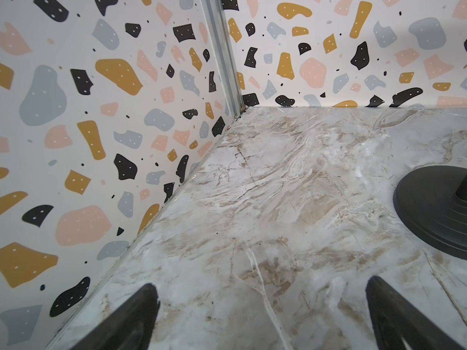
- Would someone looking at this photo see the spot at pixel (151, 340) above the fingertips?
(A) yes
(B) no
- (B)
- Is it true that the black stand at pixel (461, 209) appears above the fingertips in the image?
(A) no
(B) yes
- (B)
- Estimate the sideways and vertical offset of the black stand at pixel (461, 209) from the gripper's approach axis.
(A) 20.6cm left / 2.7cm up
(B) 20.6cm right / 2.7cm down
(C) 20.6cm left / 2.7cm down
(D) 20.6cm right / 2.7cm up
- (B)
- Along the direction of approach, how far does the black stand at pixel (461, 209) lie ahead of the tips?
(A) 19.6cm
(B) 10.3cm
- (B)
